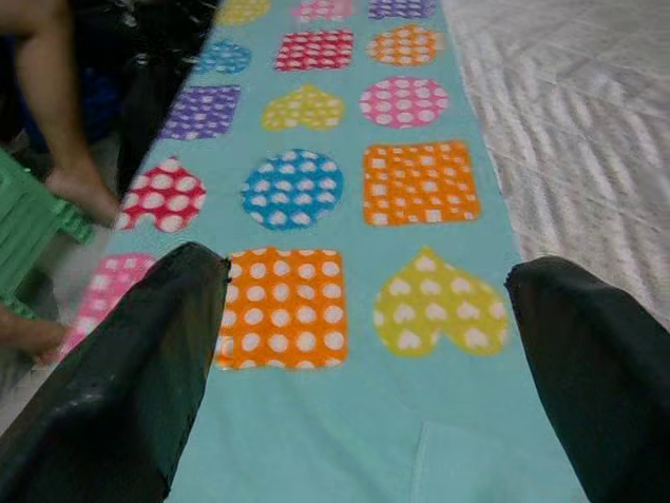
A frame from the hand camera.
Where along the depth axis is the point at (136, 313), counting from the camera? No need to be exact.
Maybe 7 centimeters.
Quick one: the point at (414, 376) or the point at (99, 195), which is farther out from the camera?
The point at (99, 195) lies farther out.
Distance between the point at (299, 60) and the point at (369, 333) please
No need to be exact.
It's about 53 centimeters.
